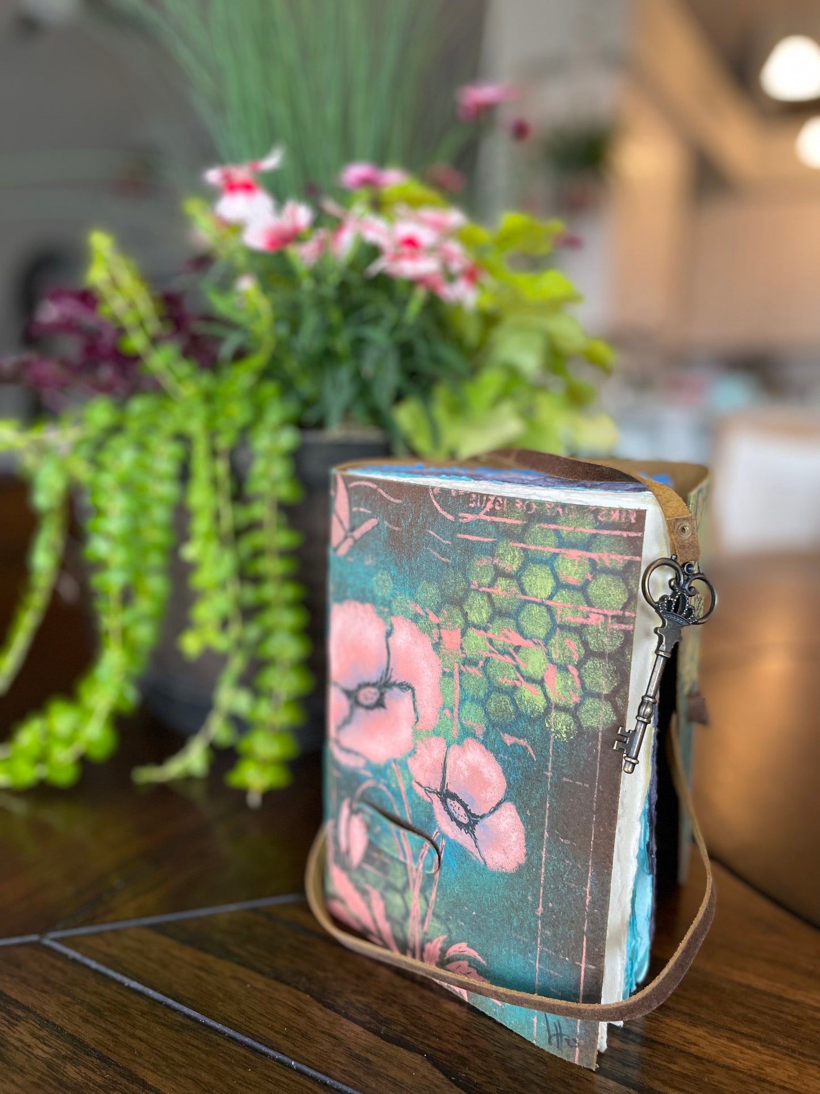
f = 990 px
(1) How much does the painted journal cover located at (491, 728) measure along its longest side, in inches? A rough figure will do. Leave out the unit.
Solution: 7
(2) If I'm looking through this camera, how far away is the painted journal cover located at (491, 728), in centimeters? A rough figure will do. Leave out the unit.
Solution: 29
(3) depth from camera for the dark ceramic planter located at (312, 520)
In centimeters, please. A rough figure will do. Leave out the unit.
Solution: 48
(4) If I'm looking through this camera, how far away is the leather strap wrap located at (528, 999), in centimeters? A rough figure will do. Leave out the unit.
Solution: 28
